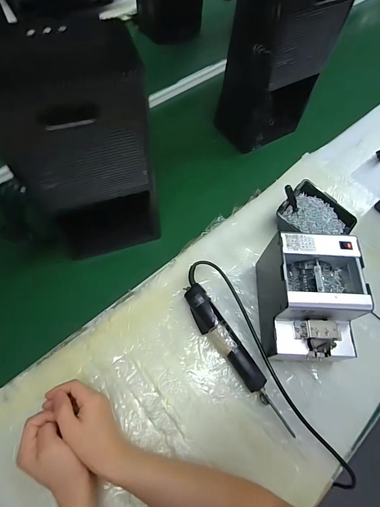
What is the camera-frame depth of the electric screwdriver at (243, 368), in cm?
48.6
